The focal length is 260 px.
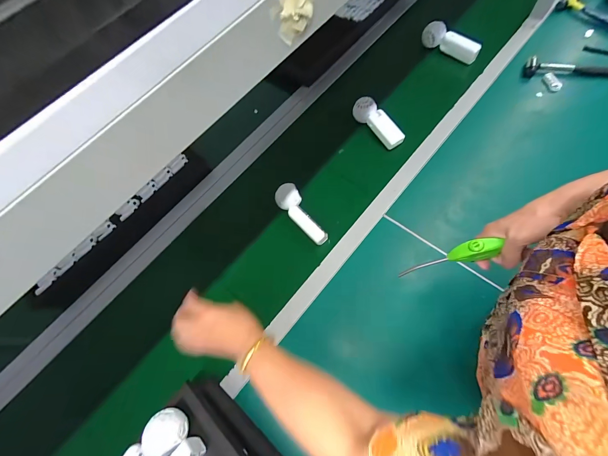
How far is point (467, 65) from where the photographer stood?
759 millimetres

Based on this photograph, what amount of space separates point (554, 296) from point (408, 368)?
39.6 cm

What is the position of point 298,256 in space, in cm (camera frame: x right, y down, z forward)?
(-1.3, 6.9, 61.9)

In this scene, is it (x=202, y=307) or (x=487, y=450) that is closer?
(x=487, y=450)

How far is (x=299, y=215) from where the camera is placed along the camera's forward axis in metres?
0.595

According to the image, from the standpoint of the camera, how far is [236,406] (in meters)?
0.504

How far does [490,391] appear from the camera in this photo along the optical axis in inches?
7.28

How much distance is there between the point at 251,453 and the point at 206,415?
11.7 cm

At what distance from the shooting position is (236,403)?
1.666 feet

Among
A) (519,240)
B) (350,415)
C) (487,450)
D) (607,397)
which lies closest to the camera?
(607,397)

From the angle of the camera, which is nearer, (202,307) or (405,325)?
(202,307)

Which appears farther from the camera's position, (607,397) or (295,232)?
(295,232)

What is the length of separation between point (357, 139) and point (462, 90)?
0.321m

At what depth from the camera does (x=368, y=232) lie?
60.3cm

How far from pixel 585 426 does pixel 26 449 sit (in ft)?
3.789

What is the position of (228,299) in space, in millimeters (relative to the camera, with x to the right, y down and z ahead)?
(-179, 168, 604)

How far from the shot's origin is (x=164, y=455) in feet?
1.293

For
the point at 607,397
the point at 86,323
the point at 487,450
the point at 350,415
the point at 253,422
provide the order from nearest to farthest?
the point at 607,397
the point at 487,450
the point at 350,415
the point at 253,422
the point at 86,323

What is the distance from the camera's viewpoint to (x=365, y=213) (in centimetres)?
61.2

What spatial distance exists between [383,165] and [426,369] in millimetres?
469

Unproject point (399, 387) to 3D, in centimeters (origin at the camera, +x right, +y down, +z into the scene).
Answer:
(18.2, 30.5, 49.1)

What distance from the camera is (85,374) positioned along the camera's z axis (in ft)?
2.233

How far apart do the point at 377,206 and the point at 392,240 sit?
8.8 cm
